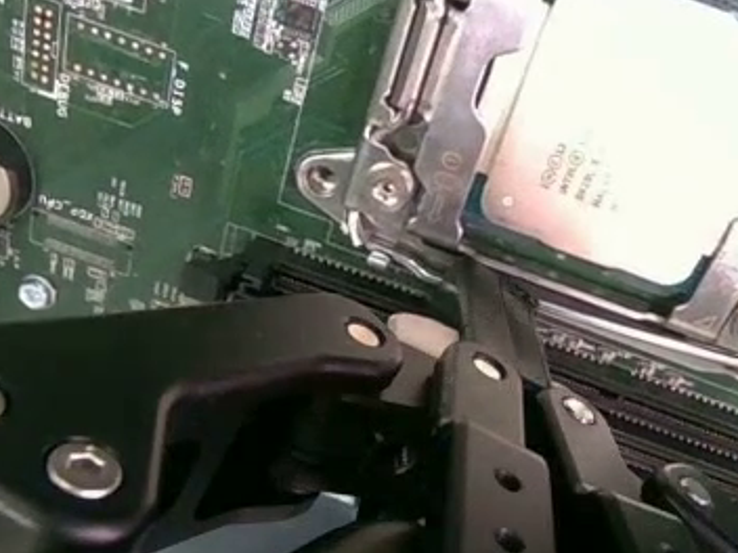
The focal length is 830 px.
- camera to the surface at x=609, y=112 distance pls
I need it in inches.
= 5.2
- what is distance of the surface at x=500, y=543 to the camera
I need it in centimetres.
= 8.4
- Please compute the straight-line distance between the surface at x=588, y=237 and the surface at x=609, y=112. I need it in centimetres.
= 2.2
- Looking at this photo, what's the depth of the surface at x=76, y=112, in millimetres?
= 162
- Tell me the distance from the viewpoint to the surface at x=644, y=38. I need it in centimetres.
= 12.7
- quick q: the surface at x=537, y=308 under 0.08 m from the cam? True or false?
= False.
